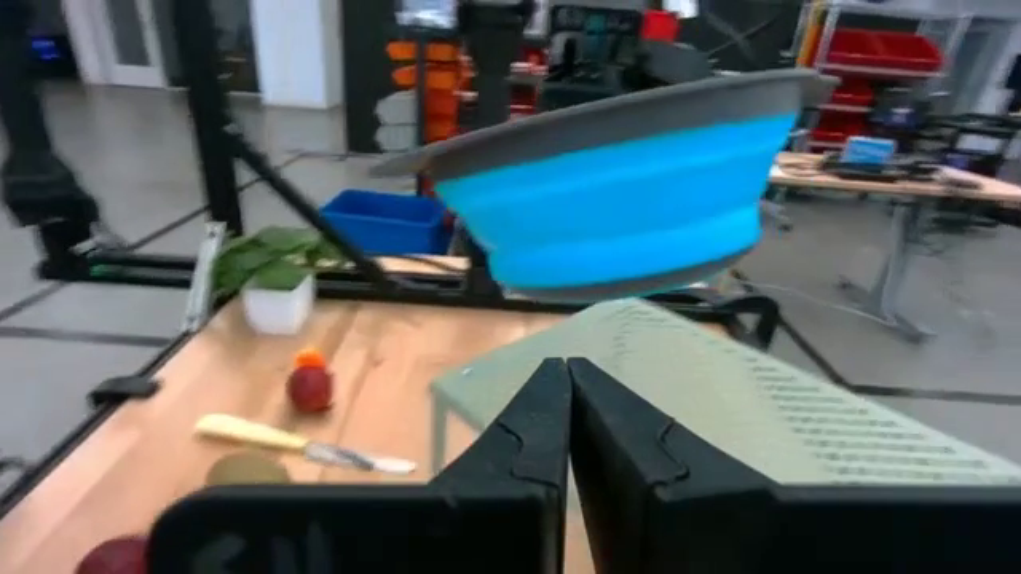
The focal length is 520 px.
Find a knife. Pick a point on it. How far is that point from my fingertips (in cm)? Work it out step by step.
Where the fingertips would meet: at (562, 376), depth ≈ 10.9 cm
Knife: at (228, 428), depth ≈ 48.8 cm
Ahead = object depth - fingertip depth = 48.8 - 10.9 = 37.9 cm
Right of the fingertips ≈ -28.0 cm
Down from the fingertips ≈ 11.4 cm
Straight-line distance = √(ahead² + right² + down²) = √(37.9² + (-28.0)² + 11.4²) = 48.5 cm
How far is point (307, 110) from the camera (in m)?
5.299
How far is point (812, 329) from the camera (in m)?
2.620
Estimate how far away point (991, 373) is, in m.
2.369
